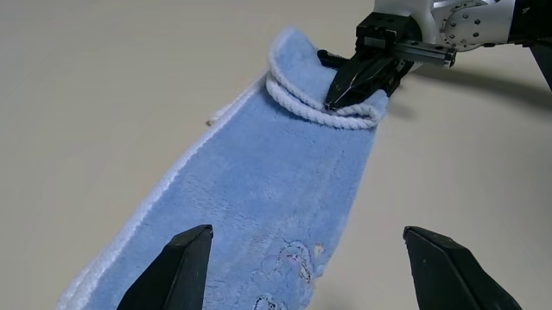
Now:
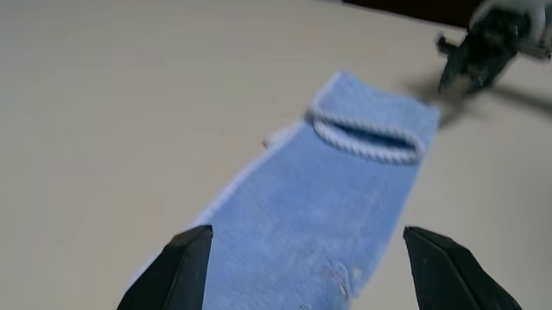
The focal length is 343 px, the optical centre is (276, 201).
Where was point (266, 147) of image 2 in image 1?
[210, 125]
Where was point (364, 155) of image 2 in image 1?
[320, 122]
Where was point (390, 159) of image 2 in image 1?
[345, 125]
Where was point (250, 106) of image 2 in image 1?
[190, 81]
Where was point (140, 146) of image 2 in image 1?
[66, 138]
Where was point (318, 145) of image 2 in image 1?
[267, 116]
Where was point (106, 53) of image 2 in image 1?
[20, 35]
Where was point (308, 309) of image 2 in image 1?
[267, 299]
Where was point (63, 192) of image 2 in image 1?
out of view
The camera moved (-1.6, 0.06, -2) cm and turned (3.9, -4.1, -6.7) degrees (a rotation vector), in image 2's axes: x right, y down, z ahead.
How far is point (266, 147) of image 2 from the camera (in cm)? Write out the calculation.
Same point in image 1: (210, 125)
Lens distortion: small
Corrected for the turn = (210, 125) rotated by (-3.9, 4.1, 6.7) degrees = (244, 144)
Disparity in x = 244 - 266 = -22 px
Pixels from centre = 244 - 276 = -32 px
Depth = (focal length · move right - pixels from centre · move ahead) / disparity = (343 · (-1.6) - (-32) · (-2)) / (-22) = (-548.8 - 64) / (-22) = -612.8 / (-22) = 27.9 cm
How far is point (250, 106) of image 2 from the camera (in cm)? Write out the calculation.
Same point in image 1: (190, 81)
Lens distortion: small
Corrected for the turn = (190, 81) rotated by (-3.9, 4.1, 6.7) degrees = (230, 101)
Disparity in x = 230 - 250 = -20 px
Pixels from centre = 230 - 276 = -46 px
Depth = (focal length · move right - pixels from centre · move ahead) / disparity = (343 · (-1.6) - (-46) · (-2)) / (-20) = (-548.8 - 92) / (-20) = -640.8 / (-20) = 32.0 cm
